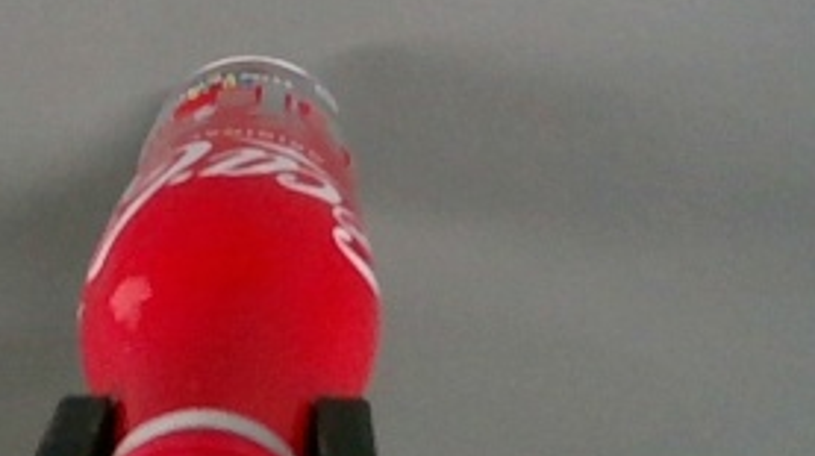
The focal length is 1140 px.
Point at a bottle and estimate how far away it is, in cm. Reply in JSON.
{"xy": [233, 292], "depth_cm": 16.4}
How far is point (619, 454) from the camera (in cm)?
37.2
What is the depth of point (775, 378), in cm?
36.7
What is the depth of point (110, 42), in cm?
34.2
